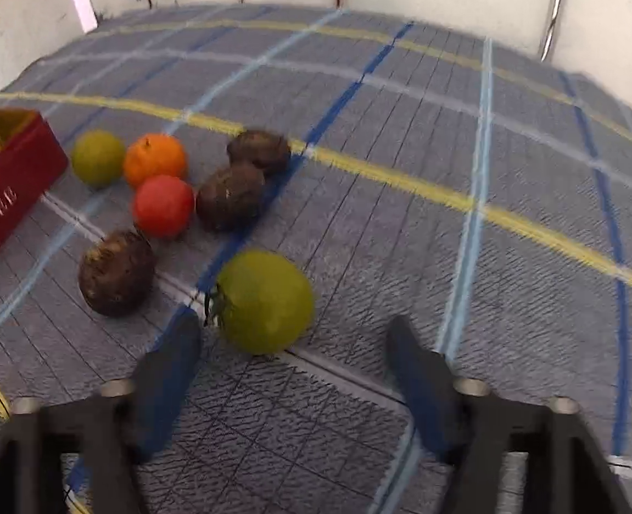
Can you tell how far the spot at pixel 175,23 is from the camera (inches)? 15.5
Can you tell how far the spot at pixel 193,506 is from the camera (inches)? 3.6
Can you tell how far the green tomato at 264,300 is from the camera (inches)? 4.1
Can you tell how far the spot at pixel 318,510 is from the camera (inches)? 3.6
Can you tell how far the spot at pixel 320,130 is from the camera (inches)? 8.0
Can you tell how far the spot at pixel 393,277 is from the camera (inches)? 5.7
